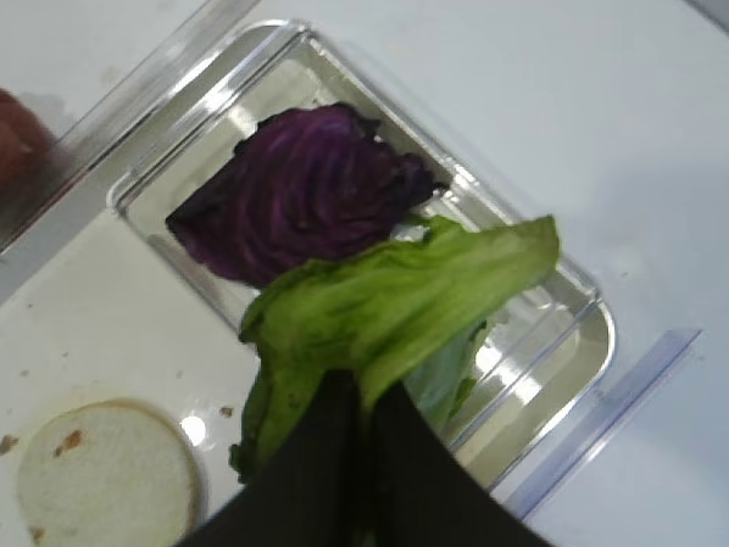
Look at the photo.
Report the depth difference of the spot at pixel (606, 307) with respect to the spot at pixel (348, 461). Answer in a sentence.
From the camera, the spot at pixel (606, 307) is more distant than the spot at pixel (348, 461) by 195 millimetres.
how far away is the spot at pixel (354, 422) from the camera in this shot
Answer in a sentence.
From the lens, the spot at pixel (354, 422) is about 104 millimetres away.
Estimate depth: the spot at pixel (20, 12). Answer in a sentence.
The camera is separated from the spot at pixel (20, 12) by 349 millimetres.
